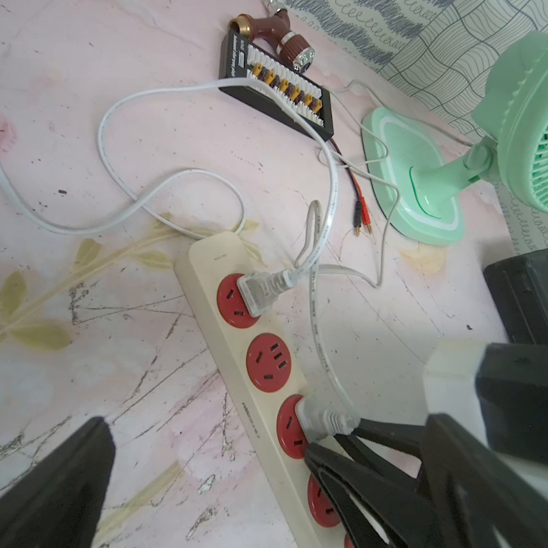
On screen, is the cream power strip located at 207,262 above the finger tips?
Yes.
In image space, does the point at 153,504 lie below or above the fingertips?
The point at 153,504 appears below the fingertips in the photo.
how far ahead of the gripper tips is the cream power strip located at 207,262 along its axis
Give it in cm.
The cream power strip located at 207,262 is 14cm ahead.
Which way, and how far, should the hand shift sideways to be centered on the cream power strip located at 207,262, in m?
About 0.04m to the left.
